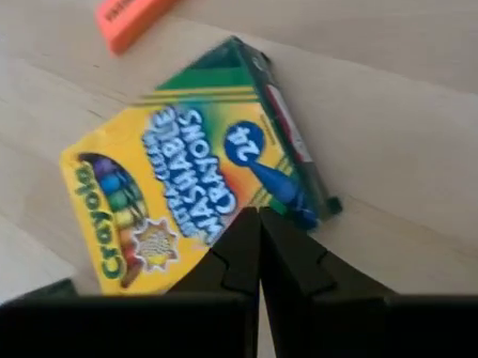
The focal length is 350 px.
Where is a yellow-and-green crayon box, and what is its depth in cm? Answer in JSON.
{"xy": [198, 155], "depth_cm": 12.4}
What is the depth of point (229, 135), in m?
0.119
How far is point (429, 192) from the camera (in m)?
0.116
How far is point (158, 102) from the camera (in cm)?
13.2
